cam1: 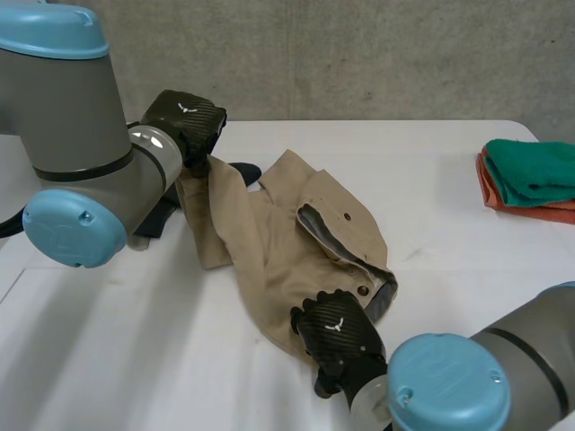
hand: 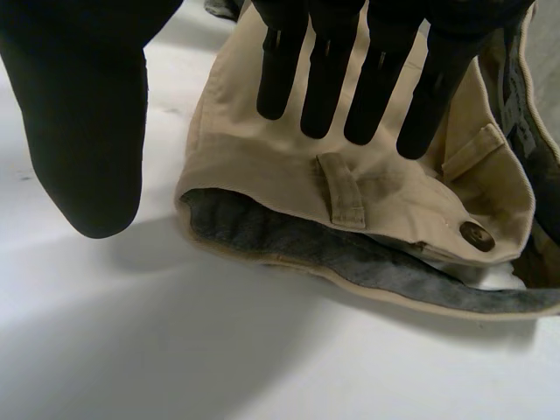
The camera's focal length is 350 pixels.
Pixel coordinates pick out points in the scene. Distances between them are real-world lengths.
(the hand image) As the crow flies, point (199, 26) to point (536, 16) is 600 mm.
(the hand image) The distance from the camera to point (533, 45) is 608 mm.
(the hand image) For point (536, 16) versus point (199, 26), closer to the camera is point (199, 26).
